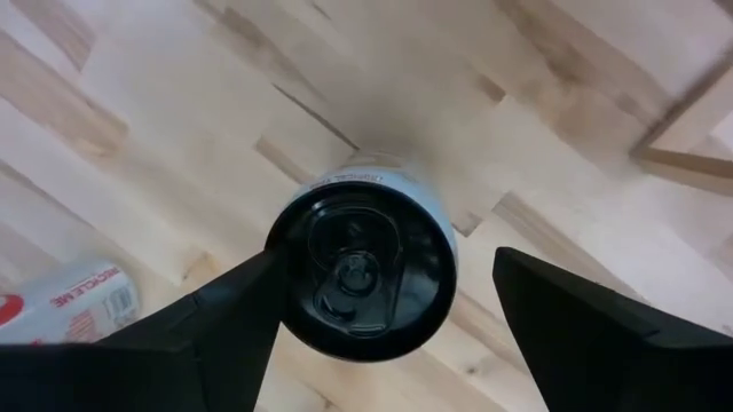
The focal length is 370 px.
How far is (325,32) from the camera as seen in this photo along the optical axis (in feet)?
0.764

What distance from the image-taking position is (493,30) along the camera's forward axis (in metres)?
0.223

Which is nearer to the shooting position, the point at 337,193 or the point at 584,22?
the point at 337,193

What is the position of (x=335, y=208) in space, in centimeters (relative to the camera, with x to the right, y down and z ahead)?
(-0.9, 0.2, 11.0)

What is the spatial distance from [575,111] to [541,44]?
47 mm

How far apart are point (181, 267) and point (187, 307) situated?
0.805 ft

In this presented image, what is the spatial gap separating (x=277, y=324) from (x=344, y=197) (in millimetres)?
39

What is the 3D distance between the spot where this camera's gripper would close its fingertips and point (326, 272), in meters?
0.023

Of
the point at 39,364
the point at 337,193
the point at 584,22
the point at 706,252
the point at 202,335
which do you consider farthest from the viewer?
the point at 706,252

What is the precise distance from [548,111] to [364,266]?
0.183m

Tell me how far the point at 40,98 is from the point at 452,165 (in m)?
0.294

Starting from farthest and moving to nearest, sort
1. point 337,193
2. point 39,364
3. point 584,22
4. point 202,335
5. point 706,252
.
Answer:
point 706,252 → point 584,22 → point 337,193 → point 202,335 → point 39,364

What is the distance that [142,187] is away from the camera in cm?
27.3

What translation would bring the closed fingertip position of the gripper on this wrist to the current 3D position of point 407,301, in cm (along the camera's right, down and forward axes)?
(0.3, 1.2, 0.5)

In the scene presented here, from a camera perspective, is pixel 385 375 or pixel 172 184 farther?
pixel 385 375

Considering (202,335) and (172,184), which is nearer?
(202,335)

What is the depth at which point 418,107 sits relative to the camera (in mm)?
239

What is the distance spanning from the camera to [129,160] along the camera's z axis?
10.58 inches

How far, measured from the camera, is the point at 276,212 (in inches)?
10.53

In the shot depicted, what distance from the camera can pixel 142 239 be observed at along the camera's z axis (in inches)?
11.18

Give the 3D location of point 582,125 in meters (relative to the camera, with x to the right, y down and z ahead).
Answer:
(0.137, -0.049, 0.232)

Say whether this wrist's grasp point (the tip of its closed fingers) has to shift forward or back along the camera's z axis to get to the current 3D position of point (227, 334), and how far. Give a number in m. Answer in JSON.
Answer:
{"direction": "back", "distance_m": 0.040}

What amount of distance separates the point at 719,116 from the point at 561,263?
0.125 m

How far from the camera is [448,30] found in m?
0.226

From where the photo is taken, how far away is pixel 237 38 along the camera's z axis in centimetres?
23.9

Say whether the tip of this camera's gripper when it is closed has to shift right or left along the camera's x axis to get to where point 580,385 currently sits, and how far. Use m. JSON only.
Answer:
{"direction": "right", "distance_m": 0.032}

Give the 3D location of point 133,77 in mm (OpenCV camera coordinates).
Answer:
(-158, -86, 252)
